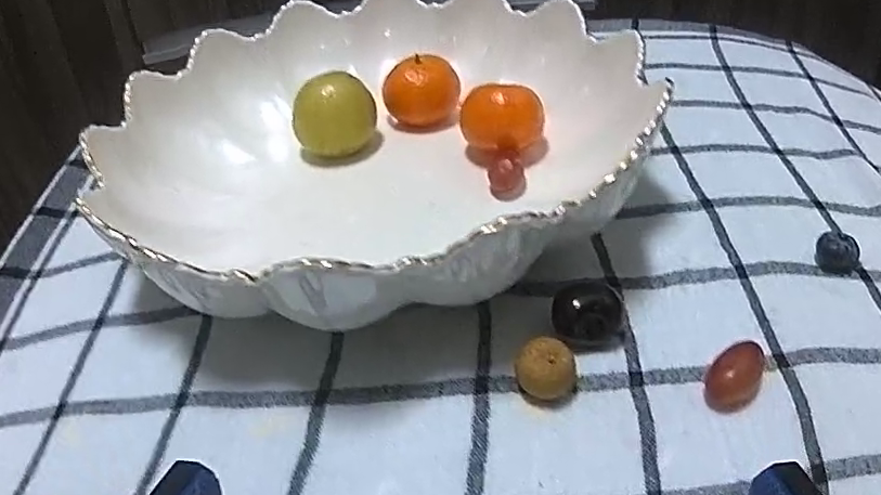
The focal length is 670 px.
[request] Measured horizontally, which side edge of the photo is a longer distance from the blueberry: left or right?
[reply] left
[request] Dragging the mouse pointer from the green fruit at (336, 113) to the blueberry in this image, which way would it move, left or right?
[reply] right
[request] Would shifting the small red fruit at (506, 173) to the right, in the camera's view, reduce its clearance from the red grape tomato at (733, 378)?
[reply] yes
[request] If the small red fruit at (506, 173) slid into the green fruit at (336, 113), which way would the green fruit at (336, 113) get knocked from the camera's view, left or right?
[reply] left
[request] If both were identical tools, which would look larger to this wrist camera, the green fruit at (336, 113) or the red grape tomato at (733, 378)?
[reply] the red grape tomato
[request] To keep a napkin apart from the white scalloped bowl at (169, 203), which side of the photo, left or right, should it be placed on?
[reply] right
